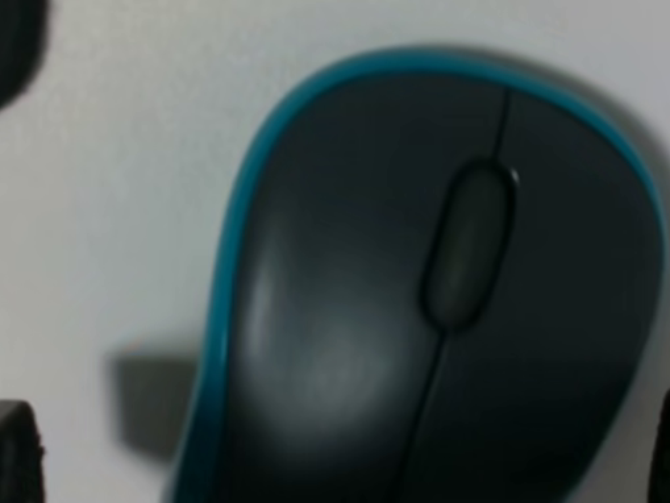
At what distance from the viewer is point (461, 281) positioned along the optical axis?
94 mm

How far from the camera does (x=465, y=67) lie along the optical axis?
101 mm

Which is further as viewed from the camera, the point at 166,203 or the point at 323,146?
the point at 166,203

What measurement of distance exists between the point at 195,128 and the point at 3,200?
0.032m

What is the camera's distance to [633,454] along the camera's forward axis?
0.134 m

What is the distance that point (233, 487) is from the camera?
0.099 meters

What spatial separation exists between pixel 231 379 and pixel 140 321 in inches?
1.42

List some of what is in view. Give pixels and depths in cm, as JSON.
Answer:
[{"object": "mouse", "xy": [421, 316], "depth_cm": 9.5}]

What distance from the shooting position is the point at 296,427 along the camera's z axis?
95mm

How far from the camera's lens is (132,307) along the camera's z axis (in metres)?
0.126

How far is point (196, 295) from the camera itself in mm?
125

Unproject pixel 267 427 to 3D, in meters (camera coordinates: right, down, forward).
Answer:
(-0.008, 0.021, 0.096)

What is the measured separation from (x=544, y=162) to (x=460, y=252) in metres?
0.016

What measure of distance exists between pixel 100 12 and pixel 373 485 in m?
0.070

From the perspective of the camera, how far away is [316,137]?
0.098 metres

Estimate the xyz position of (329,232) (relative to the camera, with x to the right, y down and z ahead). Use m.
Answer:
(-0.001, -0.002, 0.096)

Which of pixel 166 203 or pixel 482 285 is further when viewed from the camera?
pixel 166 203

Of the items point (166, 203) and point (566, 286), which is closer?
point (566, 286)
